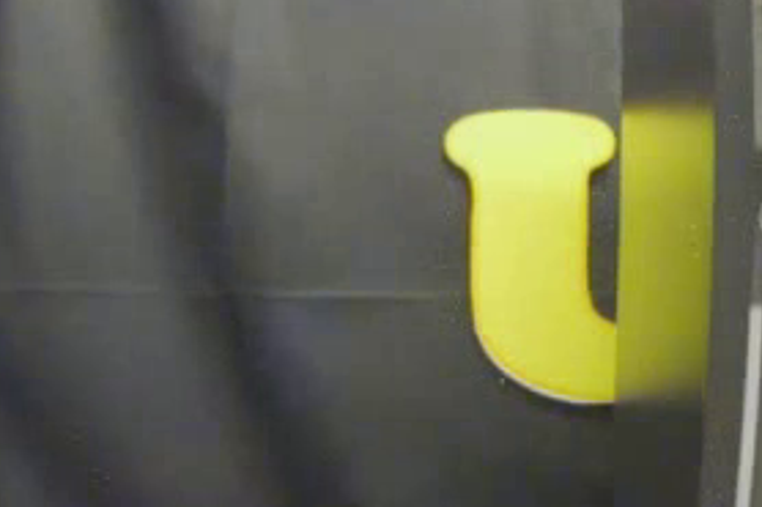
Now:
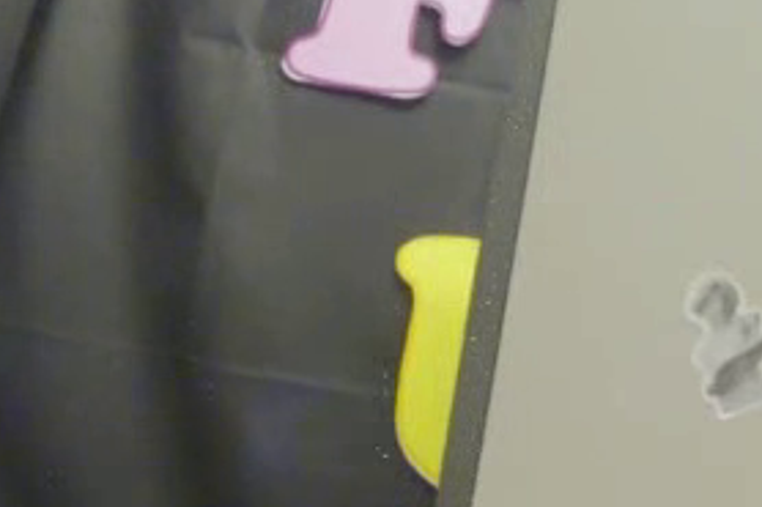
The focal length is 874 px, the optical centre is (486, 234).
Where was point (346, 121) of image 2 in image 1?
[364, 3]
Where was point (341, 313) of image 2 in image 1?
[394, 212]
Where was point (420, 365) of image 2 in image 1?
[494, 255]
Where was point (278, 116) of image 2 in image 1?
[286, 8]
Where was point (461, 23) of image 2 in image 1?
out of view
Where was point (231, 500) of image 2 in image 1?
[308, 444]
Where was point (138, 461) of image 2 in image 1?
[196, 418]
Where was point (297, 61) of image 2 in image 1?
out of view
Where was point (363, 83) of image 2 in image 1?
out of view
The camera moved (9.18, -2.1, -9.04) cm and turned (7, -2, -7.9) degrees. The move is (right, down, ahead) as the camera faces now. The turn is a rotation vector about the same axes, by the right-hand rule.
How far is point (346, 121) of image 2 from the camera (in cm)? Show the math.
In image 1: (364, 3)
Lens distortion: too large to triangulate
Estimated depth ≈ 94.3 cm
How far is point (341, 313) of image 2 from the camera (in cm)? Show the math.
In image 1: (394, 212)
Lens distortion: too large to triangulate
Estimated depth ≈ 90.3 cm
